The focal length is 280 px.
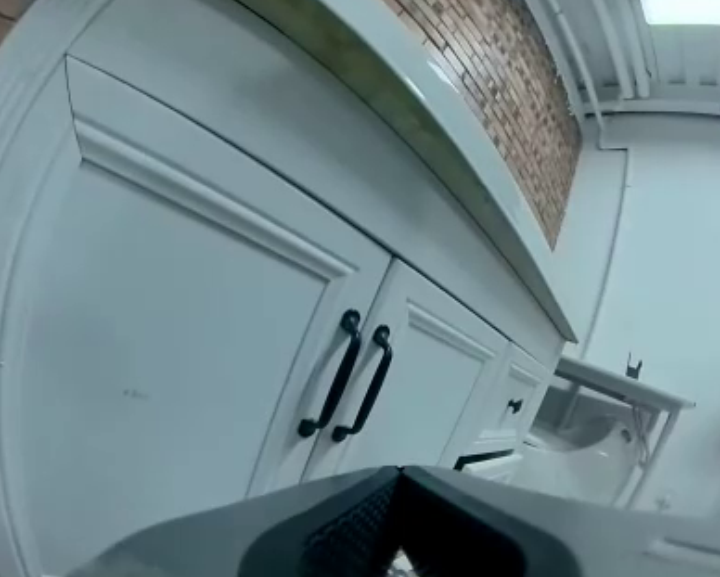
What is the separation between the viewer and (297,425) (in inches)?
9.04

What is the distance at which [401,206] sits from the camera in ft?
0.825

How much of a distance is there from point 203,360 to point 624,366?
69.63 inches

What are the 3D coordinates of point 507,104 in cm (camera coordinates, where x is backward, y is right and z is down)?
(-105.7, 63.4, -84.5)

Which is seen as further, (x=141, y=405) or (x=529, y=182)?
(x=529, y=182)

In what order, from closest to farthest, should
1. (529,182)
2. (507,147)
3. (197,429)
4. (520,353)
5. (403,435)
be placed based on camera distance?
(197,429)
(403,435)
(520,353)
(507,147)
(529,182)

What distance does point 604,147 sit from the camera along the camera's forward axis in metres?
1.538

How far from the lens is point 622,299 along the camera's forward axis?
3.913 feet

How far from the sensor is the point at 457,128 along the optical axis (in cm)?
21.4

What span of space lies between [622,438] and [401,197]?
113.6 centimetres

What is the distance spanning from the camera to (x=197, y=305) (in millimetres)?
177

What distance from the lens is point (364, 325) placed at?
253mm

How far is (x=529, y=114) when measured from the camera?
117.7 cm

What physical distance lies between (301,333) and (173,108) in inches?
7.10

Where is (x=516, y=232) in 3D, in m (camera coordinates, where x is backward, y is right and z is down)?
(-0.301, 0.183, -0.070)

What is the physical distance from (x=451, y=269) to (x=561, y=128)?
1.897 metres

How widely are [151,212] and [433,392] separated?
335 mm

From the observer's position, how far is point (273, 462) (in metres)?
0.220

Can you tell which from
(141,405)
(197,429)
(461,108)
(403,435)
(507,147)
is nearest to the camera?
(141,405)

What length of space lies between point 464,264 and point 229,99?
0.911ft

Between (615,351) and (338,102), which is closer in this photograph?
(338,102)

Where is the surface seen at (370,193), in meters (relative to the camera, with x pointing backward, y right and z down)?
(-0.232, 0.008, -0.080)

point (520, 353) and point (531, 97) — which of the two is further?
point (531, 97)
